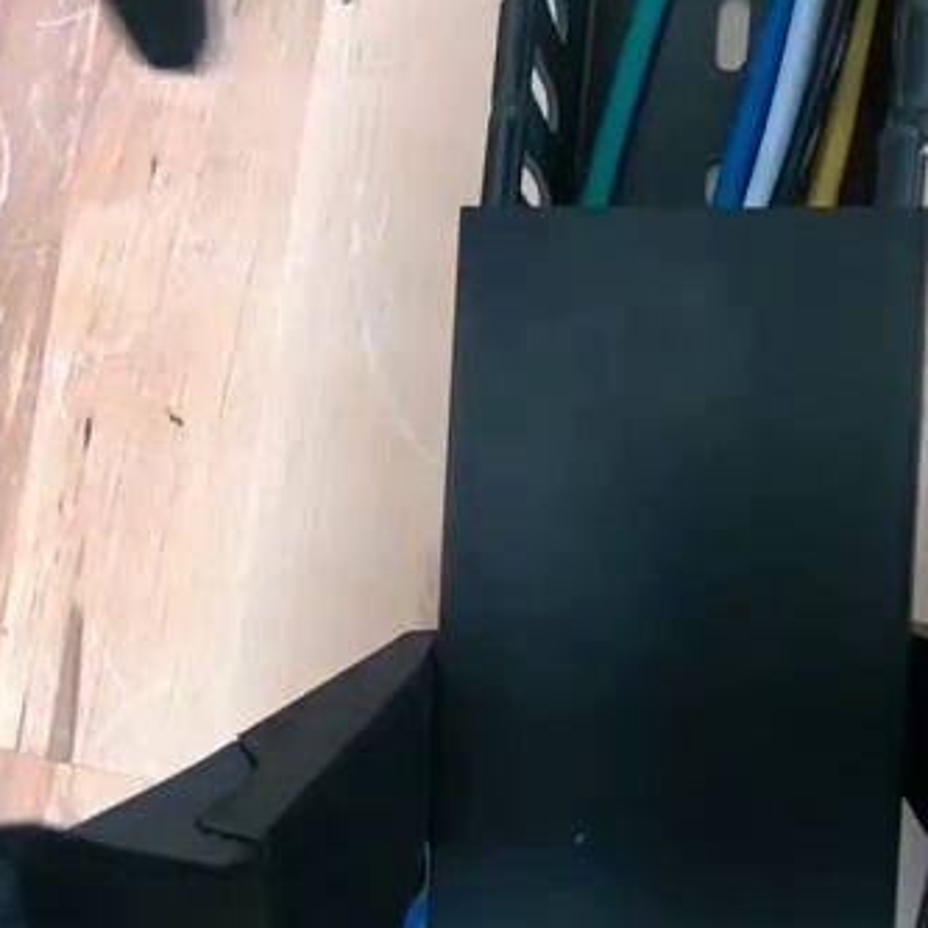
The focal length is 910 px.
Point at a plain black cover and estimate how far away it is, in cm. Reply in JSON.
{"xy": [692, 341], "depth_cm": 9.6}
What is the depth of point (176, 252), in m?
0.16
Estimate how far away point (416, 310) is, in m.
0.15
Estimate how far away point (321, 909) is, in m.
0.07
